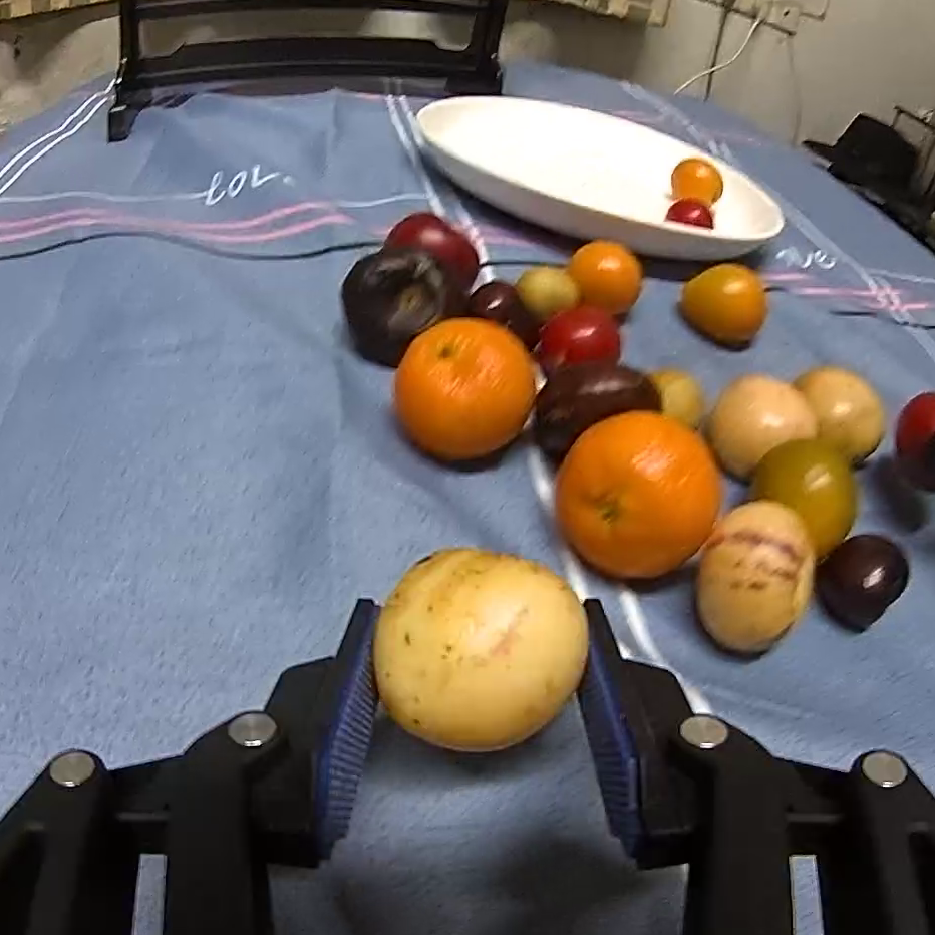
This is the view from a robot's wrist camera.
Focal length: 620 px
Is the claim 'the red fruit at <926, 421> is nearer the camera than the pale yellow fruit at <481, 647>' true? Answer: no
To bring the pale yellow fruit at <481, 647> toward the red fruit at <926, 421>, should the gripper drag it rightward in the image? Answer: yes
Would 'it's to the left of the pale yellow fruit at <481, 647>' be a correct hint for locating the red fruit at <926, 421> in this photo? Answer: no
